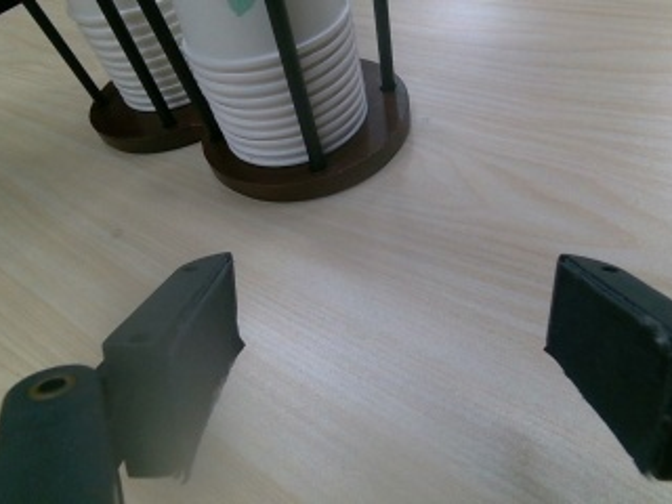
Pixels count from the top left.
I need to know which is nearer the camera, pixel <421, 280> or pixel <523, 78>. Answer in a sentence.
Pixel <421, 280> is the nearer one.
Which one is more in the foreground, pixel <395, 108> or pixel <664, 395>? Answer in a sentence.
Pixel <664, 395> is nearer.
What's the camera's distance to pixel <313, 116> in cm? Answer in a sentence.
It's roughly 19.1 cm from the lens.
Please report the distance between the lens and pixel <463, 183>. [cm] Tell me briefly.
Roughly 19.6 cm from the viewpoint.
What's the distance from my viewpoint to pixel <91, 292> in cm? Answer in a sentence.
It's roughly 20.1 cm from the lens.
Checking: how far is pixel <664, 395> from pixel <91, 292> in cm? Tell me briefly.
20.5 cm
